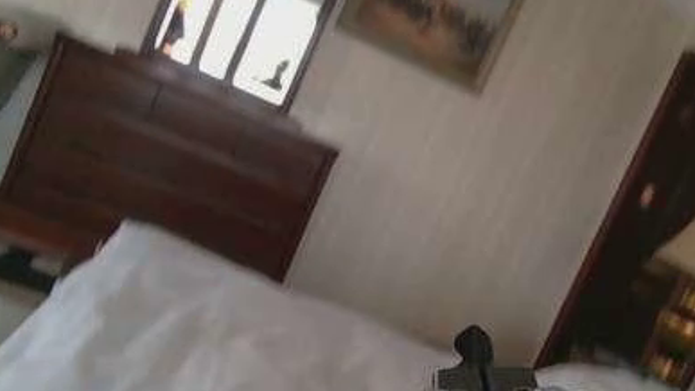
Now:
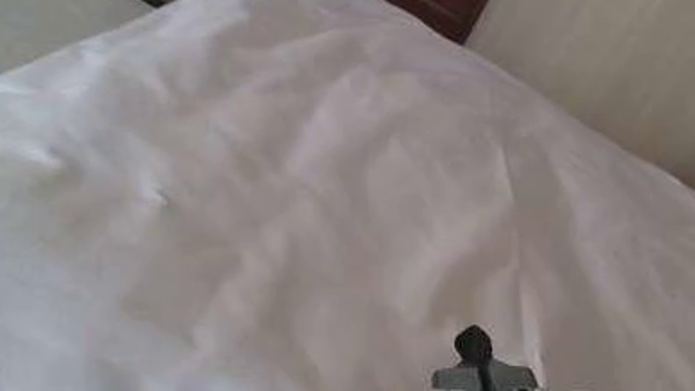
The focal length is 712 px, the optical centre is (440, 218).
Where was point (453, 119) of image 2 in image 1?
[284, 377]
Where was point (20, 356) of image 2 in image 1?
out of view
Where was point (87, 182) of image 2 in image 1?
out of view
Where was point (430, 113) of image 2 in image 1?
[264, 378]
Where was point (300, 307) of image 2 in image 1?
out of view
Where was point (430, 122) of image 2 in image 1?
[265, 387]
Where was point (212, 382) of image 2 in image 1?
out of view
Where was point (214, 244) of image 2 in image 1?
out of view
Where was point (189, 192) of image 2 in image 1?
out of view
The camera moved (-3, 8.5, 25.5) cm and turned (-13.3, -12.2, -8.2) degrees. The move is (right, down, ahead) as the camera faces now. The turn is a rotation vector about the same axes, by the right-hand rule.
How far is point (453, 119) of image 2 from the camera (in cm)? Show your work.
Same point in image 1: (284, 377)
Lens distortion: small
With the camera's turn undone = (284, 377) rotated by (13.3, 12.2, 8.2) degrees = (431, 195)
Parallax in y = 195 − 119 = 76 px
Pixels from centre = 195 − 218 = -23 px
Depth = (focal length × move down − pixels from centre × move ahead) ÷ parallax = (712 × 8.5 − (-23) × 25.5) ÷ 76 = (6052 − (-586.5)) ÷ 76 = 6638.5 ÷ 76 = 87.3 cm
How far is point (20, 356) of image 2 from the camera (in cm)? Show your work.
Same point in image 1: out of view, so can't triangulate
Estimated depth ≈ 28.5 cm
